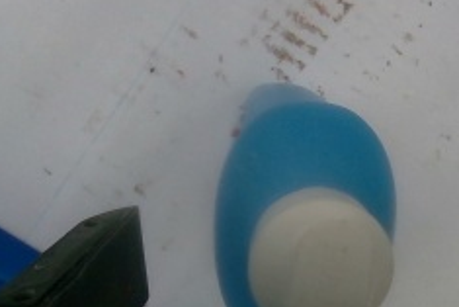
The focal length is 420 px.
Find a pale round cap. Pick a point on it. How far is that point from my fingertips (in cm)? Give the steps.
Where the fingertips would meet: at (318, 225), depth ≈ 11.2 cm
Pale round cap: at (319, 261), depth ≈ 8.5 cm
Forward = object depth − fingertip depth = 8.5 − 11.2 = -2.7 cm
Right of the fingertips ≈ -0.2 cm
Down from the fingertips ≈ 0.6 cm
Total distance = √(forward² + right² + down²) = √((-2.7)² + (-0.2)² + 0.6²) = 2.8 cm
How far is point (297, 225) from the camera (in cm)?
8.8
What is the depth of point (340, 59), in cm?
26.2
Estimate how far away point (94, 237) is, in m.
0.083
